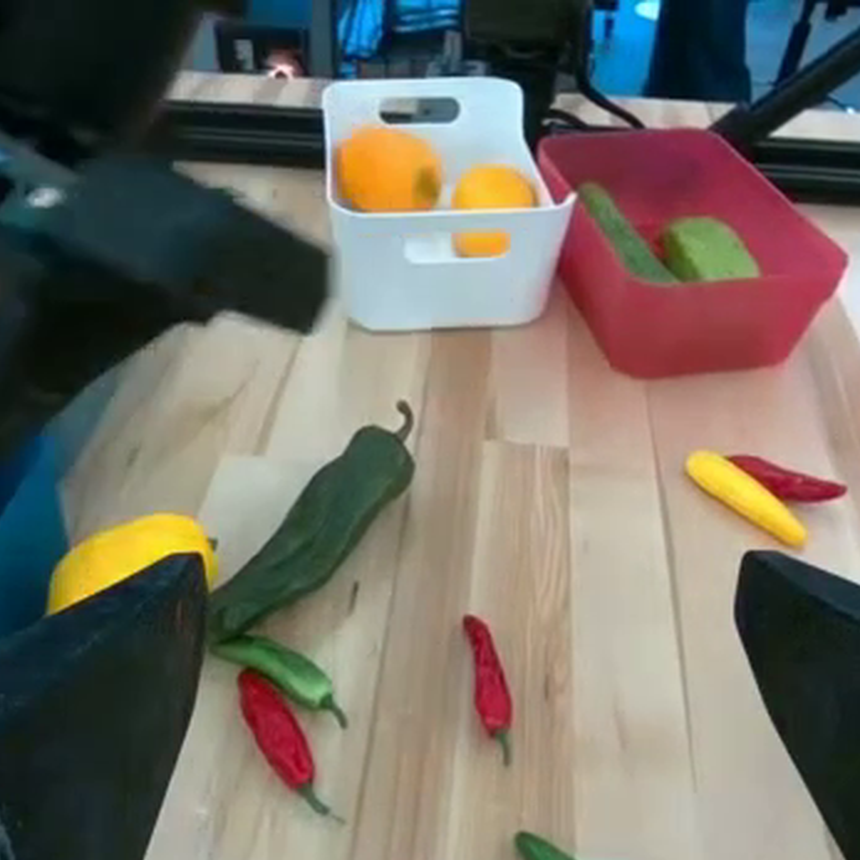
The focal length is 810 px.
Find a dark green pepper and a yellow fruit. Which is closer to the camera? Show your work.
Dark green pepper: pixel (368, 474), depth ~ 36.0 cm
Yellow fruit: pixel (125, 548), depth ~ 31.0 cm
Depths: 31.0 < 36.0
Closer to the camera: yellow fruit
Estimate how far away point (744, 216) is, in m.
0.509
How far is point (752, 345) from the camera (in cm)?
44.9
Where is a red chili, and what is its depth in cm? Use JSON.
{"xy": [494, 702], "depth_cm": 30.3}
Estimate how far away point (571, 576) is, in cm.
35.8
